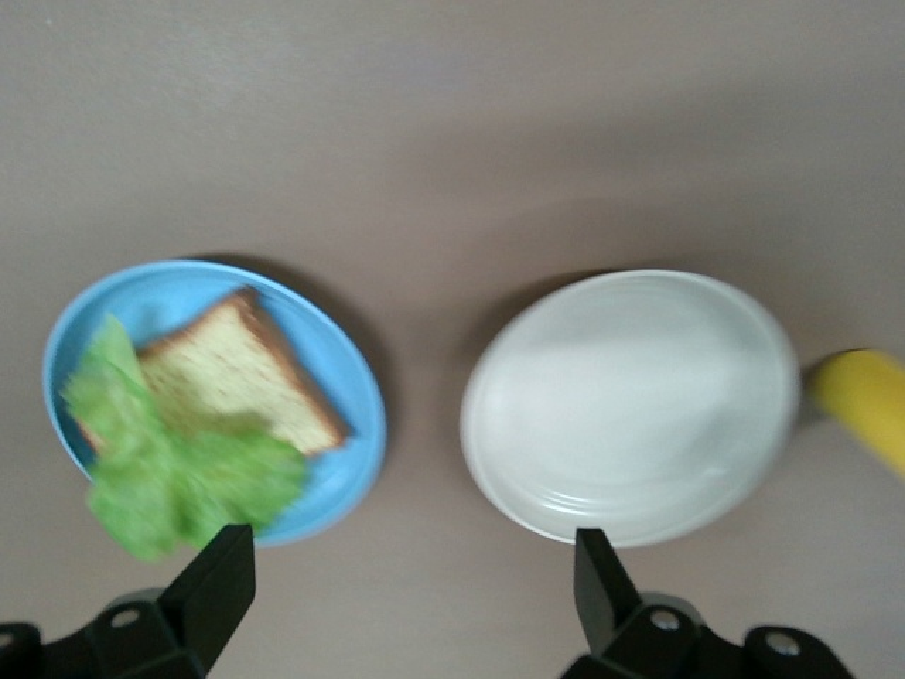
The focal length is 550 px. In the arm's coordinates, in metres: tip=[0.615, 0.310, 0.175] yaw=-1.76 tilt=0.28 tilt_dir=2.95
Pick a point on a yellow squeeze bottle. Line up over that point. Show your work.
Yellow squeeze bottle: at (856, 385)
Spot straight below the gripper: (434, 327)
Gap right in the image ≈ 0.253 m
Gap up in the image ≈ -0.032 m
Image right, in the arm's axes = (cos(yaw), sin(yaw)) = (cos(-1.76), sin(-1.76)) = (-0.188, -0.982)
Image up, in the arm's axes = (-sin(yaw), cos(yaw)) = (0.982, -0.188)
Move = gap right × image right + gap up × image up = 0.253 × (-0.188, -0.982) + (-0.032) × (0.982, -0.188) = (-0.079, -0.242) m
Target = tip + move = (0.615, 0.310) + (-0.079, -0.242) = (0.536, 0.068) m
Distance to move = √((-0.079)² + (-0.242)²) = 0.255 m
Lined up to begin with (within 0.02 m)? 0.255 ≥ 0.02, so no
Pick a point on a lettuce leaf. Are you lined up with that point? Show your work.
Lettuce leaf: at (167, 488)
Spot straight below the gripper: (434, 327)
Gap right in the image ≈ -0.163 m
Gap up in the image ≈ -0.090 m
Image right, in the arm's axes = (cos(yaw), sin(yaw)) = (cos(-1.76), sin(-1.76)) = (-0.188, -0.982)
Image up, in the arm's axes = (-sin(yaw), cos(yaw)) = (0.982, -0.188)
Move = gap right × image right + gap up × image up = -0.163 × (-0.188, -0.982) + (-0.090) × (0.982, -0.188) = (-0.058, 0.177) m
Target = tip + move = (0.615, 0.310) + (-0.058, 0.177) = (0.557, 0.487) m
Distance to move = √((-0.058)² + 0.177²) = 0.186 m
Lined up (within 0.02 m)? 0.186 ≥ 0.02, so no
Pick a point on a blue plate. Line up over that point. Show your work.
Blue plate: at (156, 297)
Spot straight below the gripper: (434, 327)
Gap right in the image ≈ -0.155 m
Gap up in the image ≈ 0.024 m
Image right, in the arm's axes = (cos(yaw), sin(yaw)) = (cos(-1.76), sin(-1.76)) = (-0.188, -0.982)
Image up, in the arm's axes = (-sin(yaw), cos(yaw)) = (0.982, -0.188)
Move = gap right × image right + gap up × image up = -0.155 × (-0.188, -0.982) + 0.024 × (0.982, -0.188) = (0.053, 0.148) m
Target = tip + move = (0.615, 0.310) + (0.053, 0.148) = (0.668, 0.458) m
Distance to move = √(0.053² + 0.148²) = 0.157 m
Lined up to begin with (within 0.02 m)? 0.157 ≥ 0.02, so no
